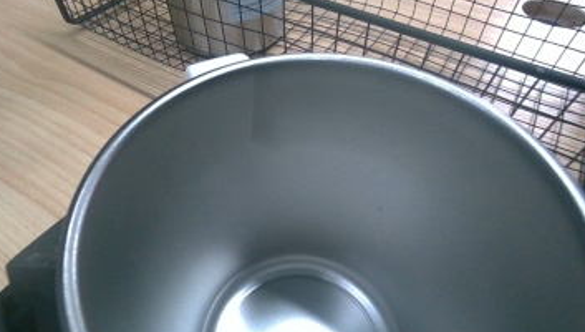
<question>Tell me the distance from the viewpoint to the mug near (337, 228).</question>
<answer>12.4cm</answer>
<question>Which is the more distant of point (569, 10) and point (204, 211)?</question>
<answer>point (569, 10)</answer>
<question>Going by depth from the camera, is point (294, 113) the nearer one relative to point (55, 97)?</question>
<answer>yes</answer>
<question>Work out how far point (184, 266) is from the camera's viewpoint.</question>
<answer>9.8cm</answer>
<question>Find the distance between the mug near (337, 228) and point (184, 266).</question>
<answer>5.3cm</answer>
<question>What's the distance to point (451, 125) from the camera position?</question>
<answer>8.9cm</answer>
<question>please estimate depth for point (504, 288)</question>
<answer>8.3cm</answer>
